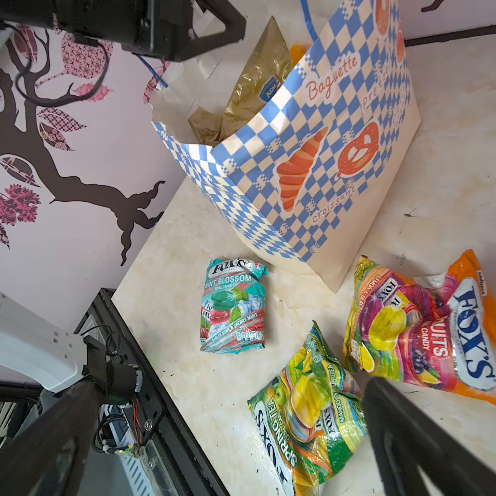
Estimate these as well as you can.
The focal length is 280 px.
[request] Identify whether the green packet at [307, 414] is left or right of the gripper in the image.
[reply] Right
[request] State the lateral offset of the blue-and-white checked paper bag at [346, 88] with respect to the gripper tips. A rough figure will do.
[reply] 10 centimeters right
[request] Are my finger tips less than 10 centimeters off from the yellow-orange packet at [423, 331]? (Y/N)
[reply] N
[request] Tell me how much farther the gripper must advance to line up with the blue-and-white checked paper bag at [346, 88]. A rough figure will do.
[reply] 19 centimeters
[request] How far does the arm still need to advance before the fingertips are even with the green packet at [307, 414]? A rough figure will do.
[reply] 12 centimeters
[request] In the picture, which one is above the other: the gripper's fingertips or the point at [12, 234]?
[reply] The point at [12, 234]
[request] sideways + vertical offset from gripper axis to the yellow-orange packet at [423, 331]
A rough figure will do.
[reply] 19 centimeters right and 11 centimeters down
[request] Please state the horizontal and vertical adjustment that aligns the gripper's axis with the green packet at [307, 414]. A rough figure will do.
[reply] 9 centimeters right and 21 centimeters down
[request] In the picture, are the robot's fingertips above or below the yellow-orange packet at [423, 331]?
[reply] Below
